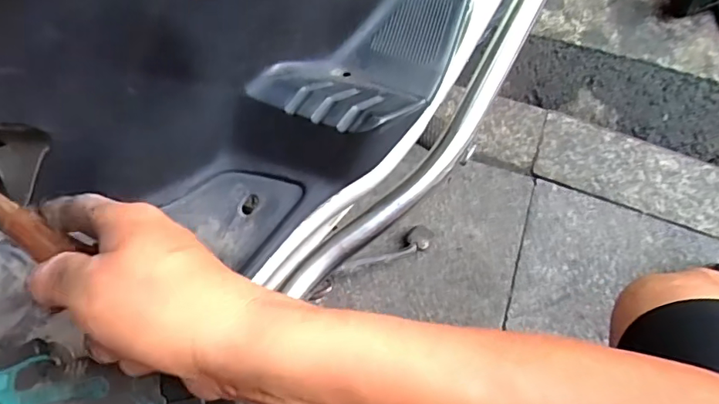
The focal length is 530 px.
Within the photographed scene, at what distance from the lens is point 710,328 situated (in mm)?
341

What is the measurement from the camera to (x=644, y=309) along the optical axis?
0.364 metres

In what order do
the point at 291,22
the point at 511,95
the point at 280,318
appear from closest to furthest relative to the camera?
the point at 280,318 → the point at 291,22 → the point at 511,95

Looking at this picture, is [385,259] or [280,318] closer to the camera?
[280,318]

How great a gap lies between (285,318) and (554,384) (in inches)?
4.38

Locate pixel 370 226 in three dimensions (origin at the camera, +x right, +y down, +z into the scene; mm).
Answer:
(7, 16, 352)

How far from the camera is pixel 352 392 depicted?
21.4 cm

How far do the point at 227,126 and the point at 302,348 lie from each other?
7.43 inches

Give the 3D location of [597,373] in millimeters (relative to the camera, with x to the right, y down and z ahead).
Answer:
(97, 70, 218)

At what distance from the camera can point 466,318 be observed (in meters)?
0.685

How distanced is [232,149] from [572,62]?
69.6 centimetres

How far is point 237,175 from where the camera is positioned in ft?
1.218

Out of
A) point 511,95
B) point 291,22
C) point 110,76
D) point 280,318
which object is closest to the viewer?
point 280,318

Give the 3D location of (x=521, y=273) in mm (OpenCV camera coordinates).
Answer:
(215, 95, 709)

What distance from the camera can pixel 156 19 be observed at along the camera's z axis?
27.8cm

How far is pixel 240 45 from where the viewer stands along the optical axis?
0.317 metres

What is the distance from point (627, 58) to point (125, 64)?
0.823 metres

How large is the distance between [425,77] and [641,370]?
0.734ft

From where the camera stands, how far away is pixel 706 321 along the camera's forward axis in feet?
1.119

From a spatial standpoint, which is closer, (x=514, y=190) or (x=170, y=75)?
(x=170, y=75)

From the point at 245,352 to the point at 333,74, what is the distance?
216 millimetres

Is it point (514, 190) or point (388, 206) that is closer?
point (388, 206)

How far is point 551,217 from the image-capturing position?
2.427ft
